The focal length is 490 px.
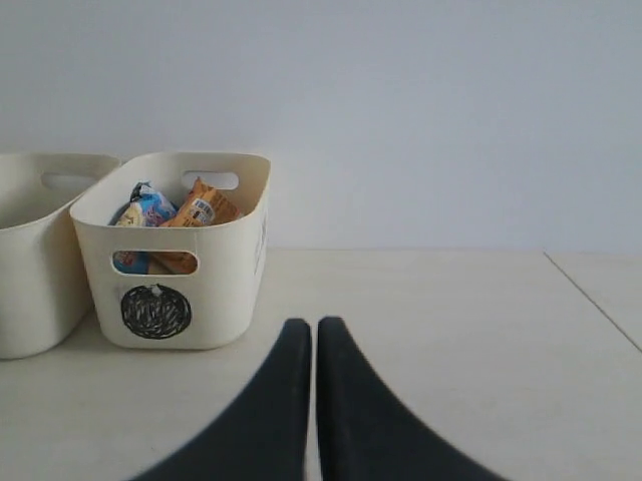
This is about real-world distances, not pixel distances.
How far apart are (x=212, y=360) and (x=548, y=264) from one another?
18.80 inches

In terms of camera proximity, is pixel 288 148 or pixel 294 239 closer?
pixel 288 148

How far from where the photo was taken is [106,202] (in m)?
0.541

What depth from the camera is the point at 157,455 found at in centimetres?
38.7

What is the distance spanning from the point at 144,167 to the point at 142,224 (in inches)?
4.24

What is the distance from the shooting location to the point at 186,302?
474 mm

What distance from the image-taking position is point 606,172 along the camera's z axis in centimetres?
67.3

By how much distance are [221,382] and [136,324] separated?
0.339ft

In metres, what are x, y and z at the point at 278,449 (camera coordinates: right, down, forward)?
(-0.005, 0.030, 0.065)

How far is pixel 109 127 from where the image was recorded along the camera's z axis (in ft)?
2.108

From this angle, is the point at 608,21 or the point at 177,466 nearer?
the point at 177,466

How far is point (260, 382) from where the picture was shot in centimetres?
8.5

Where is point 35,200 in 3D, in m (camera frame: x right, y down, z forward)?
(-0.372, -0.024, 0.655)

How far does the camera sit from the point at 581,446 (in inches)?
15.73

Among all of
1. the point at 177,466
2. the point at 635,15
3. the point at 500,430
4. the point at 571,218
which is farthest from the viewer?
the point at 571,218

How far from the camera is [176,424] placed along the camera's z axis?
0.416m

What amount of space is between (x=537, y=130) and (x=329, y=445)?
2.148ft
